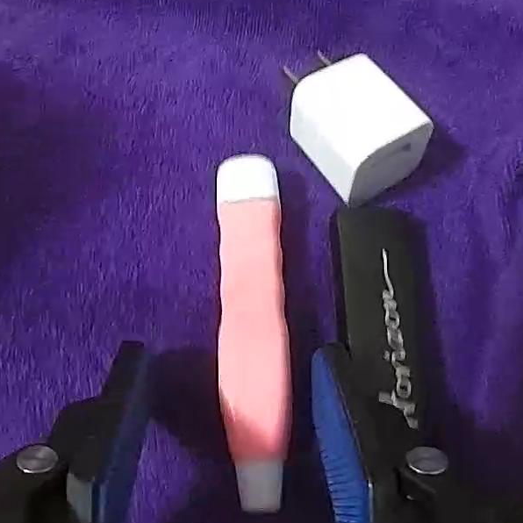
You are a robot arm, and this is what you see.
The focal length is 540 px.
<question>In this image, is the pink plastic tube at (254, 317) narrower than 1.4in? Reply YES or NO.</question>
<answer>YES</answer>
